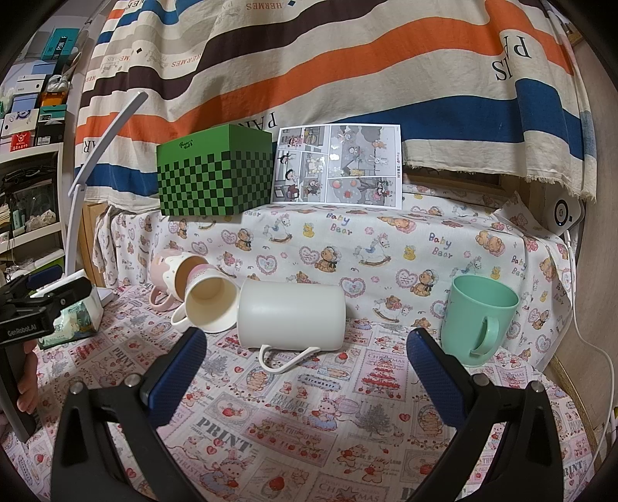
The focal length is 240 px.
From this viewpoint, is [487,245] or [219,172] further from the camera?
[219,172]

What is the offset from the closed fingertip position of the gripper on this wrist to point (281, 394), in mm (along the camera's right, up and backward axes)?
(-26, -92, -72)

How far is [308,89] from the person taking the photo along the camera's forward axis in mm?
357

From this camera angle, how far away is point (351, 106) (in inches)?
14.15

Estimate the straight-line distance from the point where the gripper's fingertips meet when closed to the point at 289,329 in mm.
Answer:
109

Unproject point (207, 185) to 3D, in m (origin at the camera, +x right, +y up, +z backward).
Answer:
(-0.148, 0.112, -0.316)

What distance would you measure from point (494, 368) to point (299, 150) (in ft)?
1.498

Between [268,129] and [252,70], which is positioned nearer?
[252,70]

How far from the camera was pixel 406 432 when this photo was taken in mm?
150

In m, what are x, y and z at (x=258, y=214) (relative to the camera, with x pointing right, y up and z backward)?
(-0.071, 0.067, -0.331)

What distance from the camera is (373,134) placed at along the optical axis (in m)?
0.363

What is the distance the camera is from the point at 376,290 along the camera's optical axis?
30.5cm

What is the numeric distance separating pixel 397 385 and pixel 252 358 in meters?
0.161

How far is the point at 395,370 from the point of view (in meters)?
0.229

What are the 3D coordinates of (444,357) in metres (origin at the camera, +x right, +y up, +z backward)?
(0.053, -0.038, -0.076)

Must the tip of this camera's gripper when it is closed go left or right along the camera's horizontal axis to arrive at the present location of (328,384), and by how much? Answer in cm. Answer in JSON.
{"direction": "right", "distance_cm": 2.0}

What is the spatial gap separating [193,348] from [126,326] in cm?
30.3

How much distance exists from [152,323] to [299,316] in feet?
0.779

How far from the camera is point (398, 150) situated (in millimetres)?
352

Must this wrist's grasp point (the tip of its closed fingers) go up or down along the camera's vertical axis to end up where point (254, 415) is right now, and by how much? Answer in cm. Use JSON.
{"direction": "down", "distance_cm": 10.1}

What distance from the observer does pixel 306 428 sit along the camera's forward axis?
163 mm

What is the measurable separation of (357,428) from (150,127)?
0.611 m

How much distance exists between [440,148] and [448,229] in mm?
131

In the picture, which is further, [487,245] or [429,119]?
[429,119]

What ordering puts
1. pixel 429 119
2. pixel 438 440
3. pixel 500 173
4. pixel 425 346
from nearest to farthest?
pixel 425 346 < pixel 438 440 < pixel 500 173 < pixel 429 119

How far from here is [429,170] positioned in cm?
35.2

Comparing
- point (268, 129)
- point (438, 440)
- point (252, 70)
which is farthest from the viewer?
point (268, 129)
